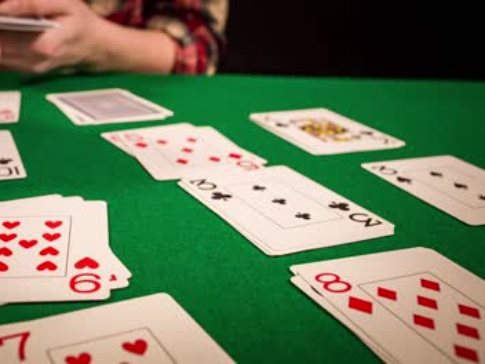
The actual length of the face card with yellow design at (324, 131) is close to 0.09 meters.
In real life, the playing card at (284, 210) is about 0.10 meters long.
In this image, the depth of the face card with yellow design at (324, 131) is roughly 0.49 meters.
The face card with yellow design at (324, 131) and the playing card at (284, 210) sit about 0.11 meters from each other.
